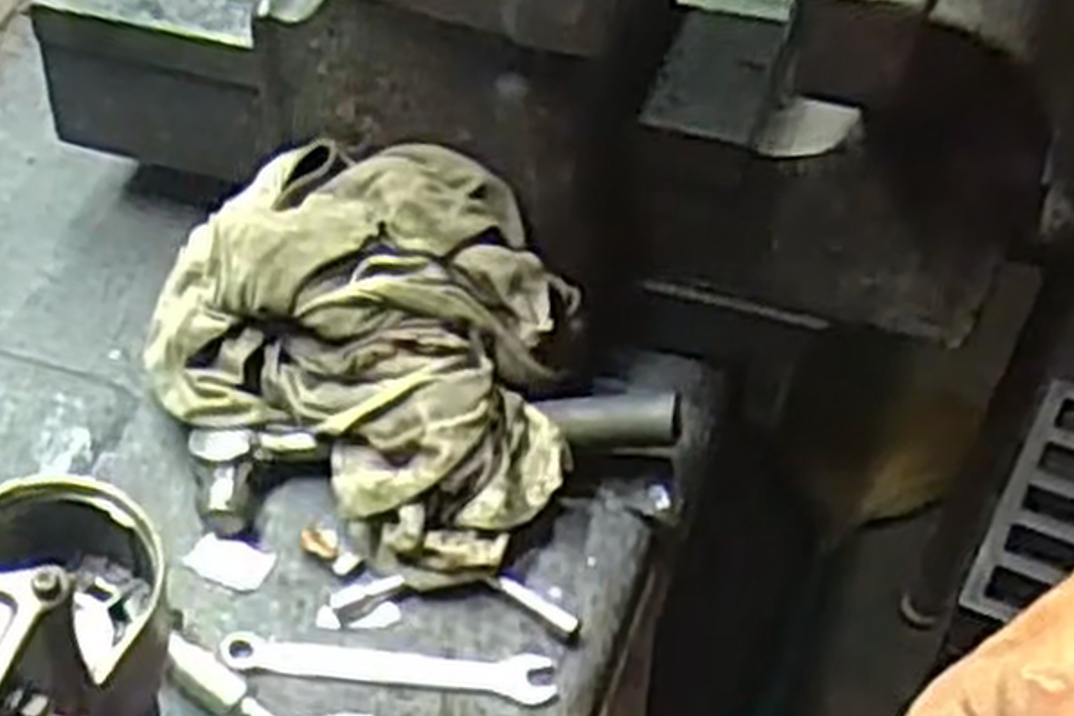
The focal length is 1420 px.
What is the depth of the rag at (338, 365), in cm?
71.2
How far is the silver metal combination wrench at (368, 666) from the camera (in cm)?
67.4
